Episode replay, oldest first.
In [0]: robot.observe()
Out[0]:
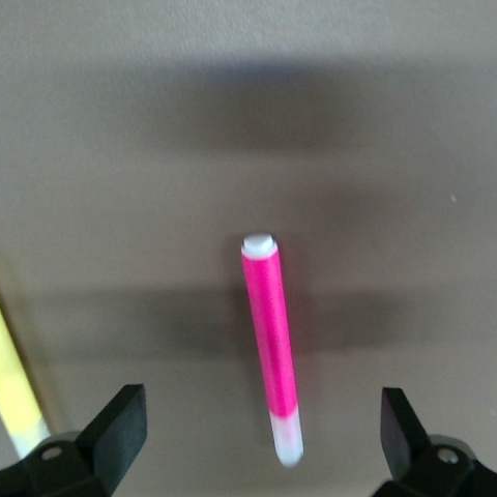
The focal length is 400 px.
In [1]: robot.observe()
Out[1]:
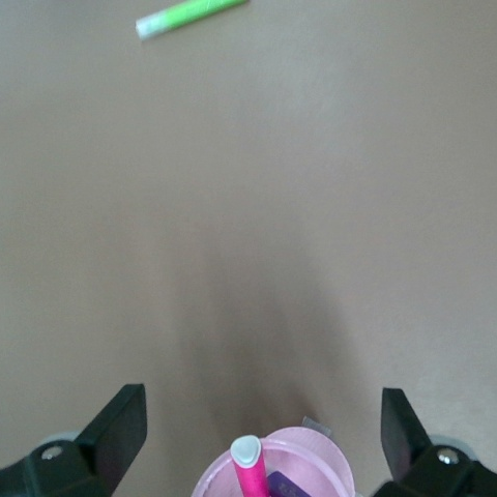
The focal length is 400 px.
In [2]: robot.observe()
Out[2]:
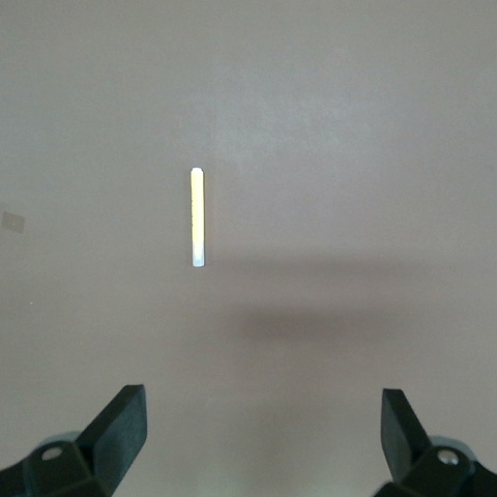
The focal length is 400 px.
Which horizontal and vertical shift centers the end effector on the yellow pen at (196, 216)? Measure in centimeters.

11.7 cm to the left and 6.0 cm up.

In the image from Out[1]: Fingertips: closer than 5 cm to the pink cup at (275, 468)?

no

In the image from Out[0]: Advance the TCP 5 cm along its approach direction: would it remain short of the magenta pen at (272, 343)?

no

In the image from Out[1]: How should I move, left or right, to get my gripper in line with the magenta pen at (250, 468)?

Left, that's it.

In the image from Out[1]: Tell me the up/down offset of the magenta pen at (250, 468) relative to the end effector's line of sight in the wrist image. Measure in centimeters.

Move 5.3 cm down.

